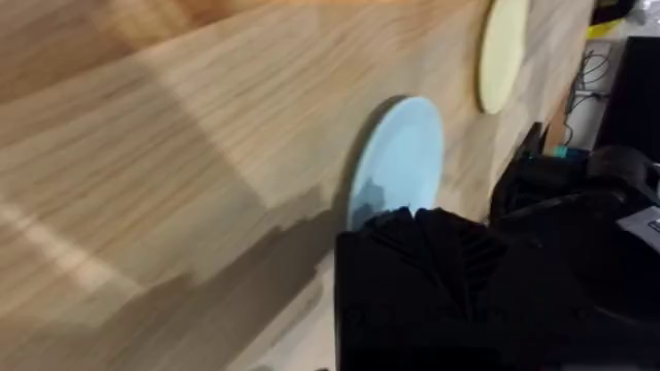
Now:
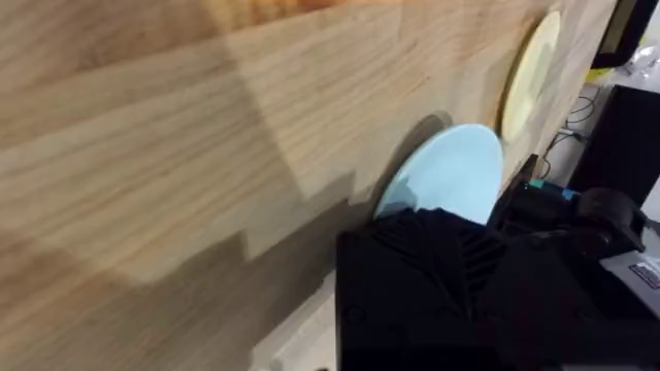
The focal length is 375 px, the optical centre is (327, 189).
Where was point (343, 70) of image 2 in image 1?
[265, 72]
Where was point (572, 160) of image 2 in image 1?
[595, 120]
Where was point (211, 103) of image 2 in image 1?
[119, 123]
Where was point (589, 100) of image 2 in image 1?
[603, 57]
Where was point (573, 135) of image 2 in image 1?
[593, 95]
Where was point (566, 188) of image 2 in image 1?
[592, 149]
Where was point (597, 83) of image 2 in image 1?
[608, 38]
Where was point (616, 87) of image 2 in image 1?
[630, 39]
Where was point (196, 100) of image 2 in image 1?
[101, 123]
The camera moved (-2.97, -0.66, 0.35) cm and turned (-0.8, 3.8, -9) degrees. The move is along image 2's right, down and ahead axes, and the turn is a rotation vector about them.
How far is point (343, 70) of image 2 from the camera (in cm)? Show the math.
Same point in image 1: (265, 72)
Lens distortion: small
Corrected for the turn = (265, 72) rotated by (0.8, -3.8, 9) degrees = (259, 54)
Disparity in x = 259 - 343 = -84 px
Pixels from centre = 259 - 327 = -68 px
Depth = (focal length * move right - pixels from centre * move ahead) / disparity = (375 * (-2.97) - (-68) * 0.35) / (-84) = (-1113.75 - (-23.8)) / (-84) = -1089.95 / (-84) = 13.0 cm
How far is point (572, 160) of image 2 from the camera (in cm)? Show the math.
Same point in image 1: (595, 120)
Lens distortion: small
Corrected for the turn = (595, 120) rotated by (0.8, -3.8, 9) degrees = (567, 157)
Disparity in x = 567 - 572 = -5 px, too small to triangulate
Depth ~ 226.3 cm
